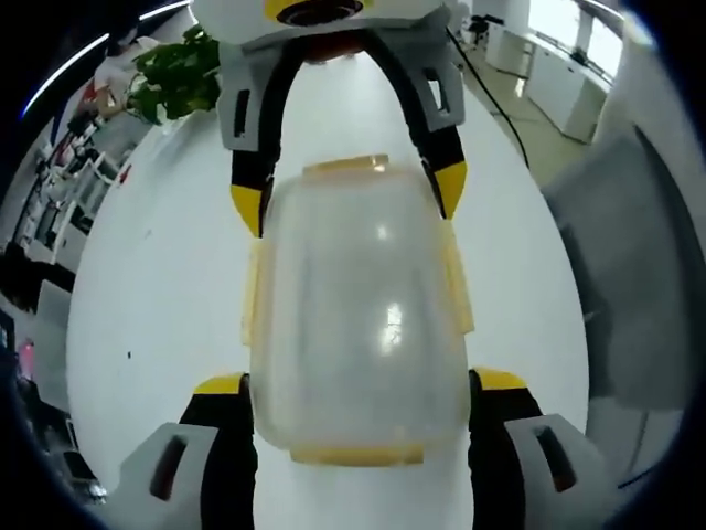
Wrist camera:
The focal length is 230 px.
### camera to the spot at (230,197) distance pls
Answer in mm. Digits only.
280

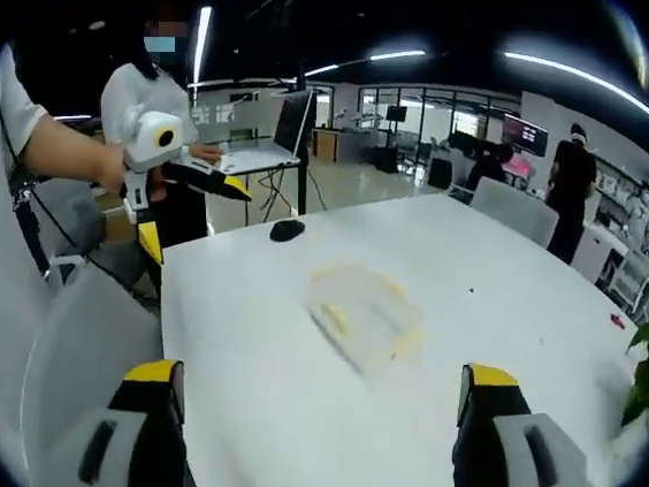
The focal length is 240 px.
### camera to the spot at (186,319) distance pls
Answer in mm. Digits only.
357

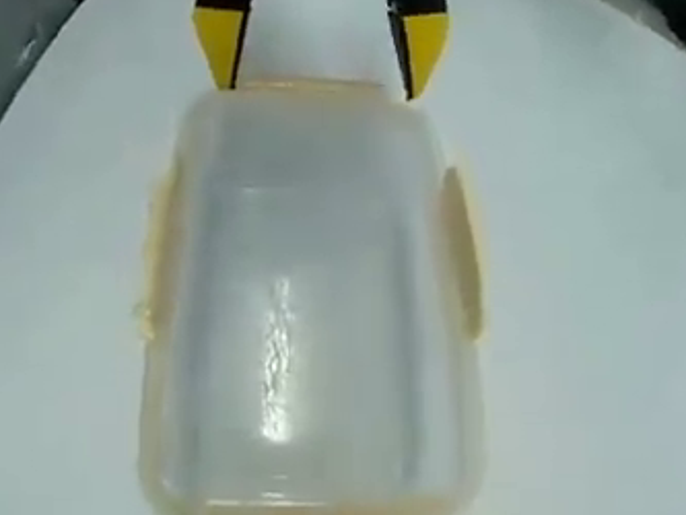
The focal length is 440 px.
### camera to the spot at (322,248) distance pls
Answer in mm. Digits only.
232

